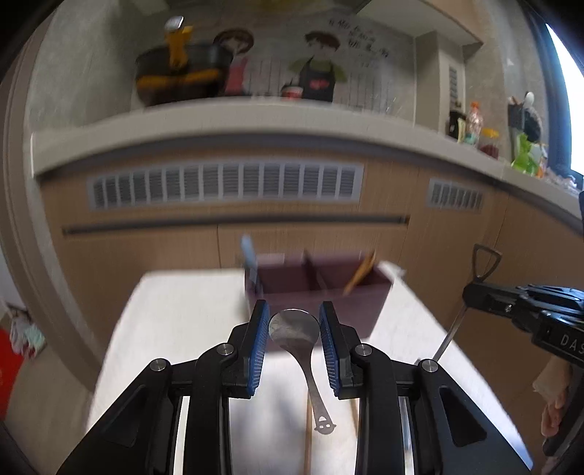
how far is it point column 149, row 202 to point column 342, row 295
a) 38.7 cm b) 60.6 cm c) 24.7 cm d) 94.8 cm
a)
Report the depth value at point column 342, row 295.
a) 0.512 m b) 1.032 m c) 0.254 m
c)
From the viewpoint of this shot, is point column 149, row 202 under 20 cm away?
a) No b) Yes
a)
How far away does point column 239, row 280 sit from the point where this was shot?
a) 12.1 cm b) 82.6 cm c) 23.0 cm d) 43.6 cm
d)
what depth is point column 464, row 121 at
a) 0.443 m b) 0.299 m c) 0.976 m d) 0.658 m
d)
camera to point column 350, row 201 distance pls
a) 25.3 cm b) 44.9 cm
b)
